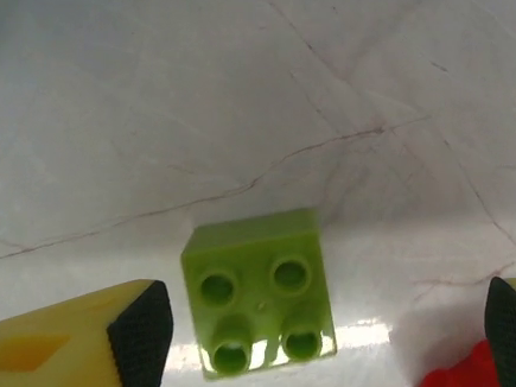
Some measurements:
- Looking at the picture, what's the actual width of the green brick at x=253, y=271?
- Best guess: 3.1 cm.
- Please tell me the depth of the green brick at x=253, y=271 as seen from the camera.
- Roughly 10.5 cm.
